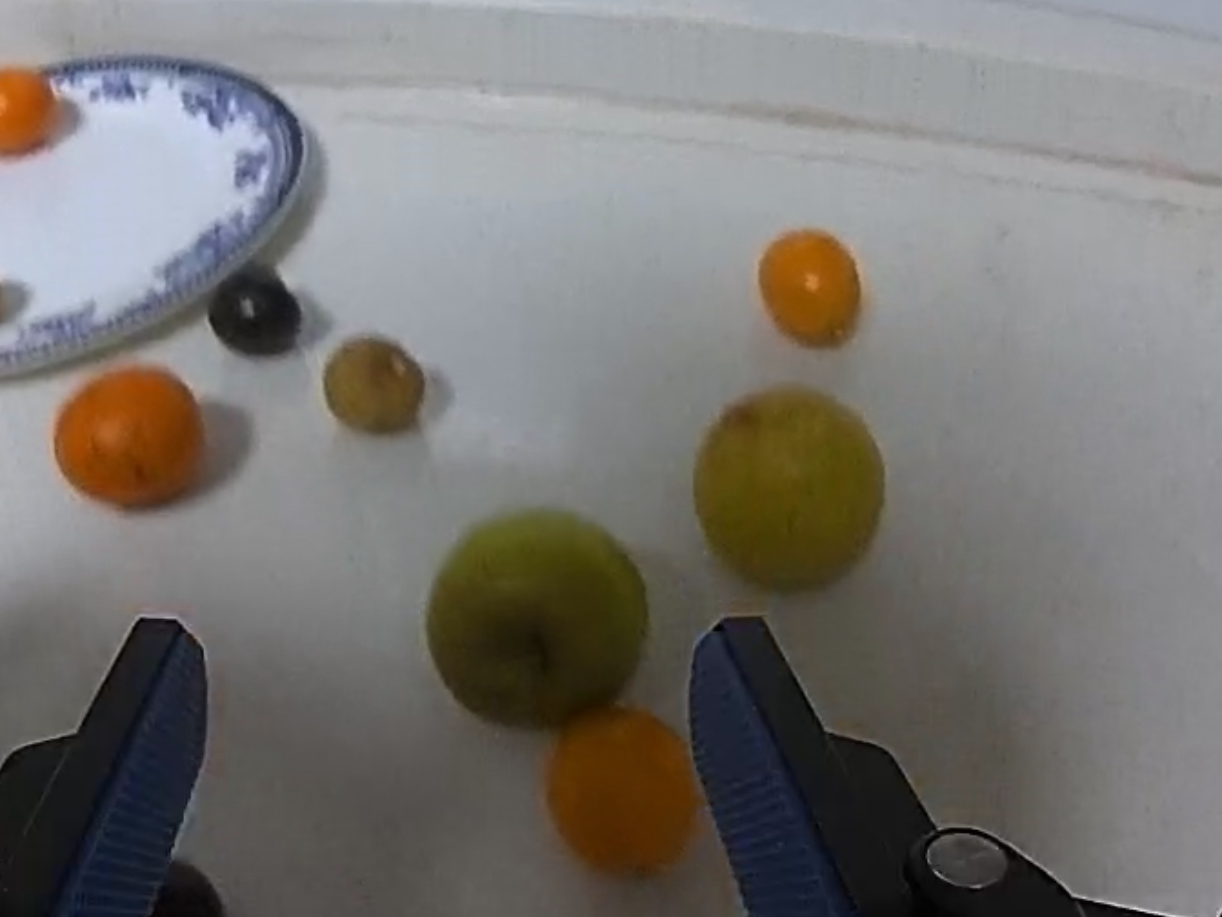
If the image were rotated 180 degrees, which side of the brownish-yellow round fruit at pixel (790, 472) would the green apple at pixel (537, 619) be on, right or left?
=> right
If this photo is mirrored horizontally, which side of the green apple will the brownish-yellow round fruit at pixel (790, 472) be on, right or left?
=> left
